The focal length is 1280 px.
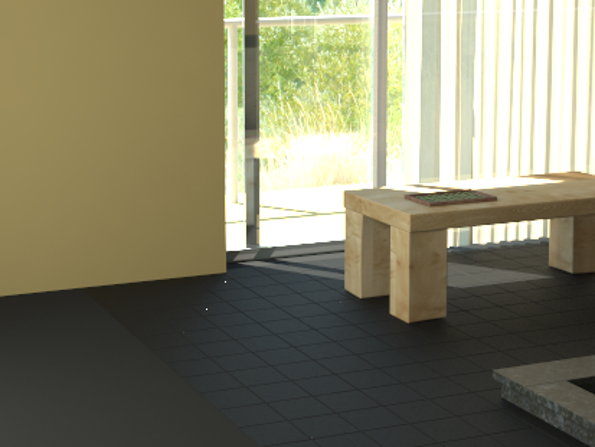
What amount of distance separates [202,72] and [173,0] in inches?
12.7

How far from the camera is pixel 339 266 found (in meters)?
5.55

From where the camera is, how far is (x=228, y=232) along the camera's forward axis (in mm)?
5586

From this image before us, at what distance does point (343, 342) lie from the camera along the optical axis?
450cm

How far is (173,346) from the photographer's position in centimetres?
442

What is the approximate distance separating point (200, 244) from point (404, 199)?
933 mm

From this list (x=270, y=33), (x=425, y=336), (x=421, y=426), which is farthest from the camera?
(x=270, y=33)

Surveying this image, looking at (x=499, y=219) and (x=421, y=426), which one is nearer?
(x=421, y=426)

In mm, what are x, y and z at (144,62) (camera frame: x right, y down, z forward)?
(-614, -646, 5091)

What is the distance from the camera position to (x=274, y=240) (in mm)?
5687

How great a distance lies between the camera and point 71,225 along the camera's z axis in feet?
16.7

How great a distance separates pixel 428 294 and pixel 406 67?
4.10ft

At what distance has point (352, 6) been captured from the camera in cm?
563

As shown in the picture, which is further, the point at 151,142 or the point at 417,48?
the point at 417,48

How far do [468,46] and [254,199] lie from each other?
3.83ft

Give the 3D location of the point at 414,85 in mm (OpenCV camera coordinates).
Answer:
(507, -601, 5597)

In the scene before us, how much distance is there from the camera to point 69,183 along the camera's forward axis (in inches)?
199

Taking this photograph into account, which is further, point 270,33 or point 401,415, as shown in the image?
point 270,33

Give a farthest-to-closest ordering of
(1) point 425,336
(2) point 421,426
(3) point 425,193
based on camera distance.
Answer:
1. (3) point 425,193
2. (1) point 425,336
3. (2) point 421,426

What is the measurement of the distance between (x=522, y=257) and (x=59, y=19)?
7.49 ft

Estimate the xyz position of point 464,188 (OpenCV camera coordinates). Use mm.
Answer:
(660, -144, 5155)

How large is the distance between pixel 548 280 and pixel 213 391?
188 centimetres

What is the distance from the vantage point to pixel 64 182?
505 centimetres
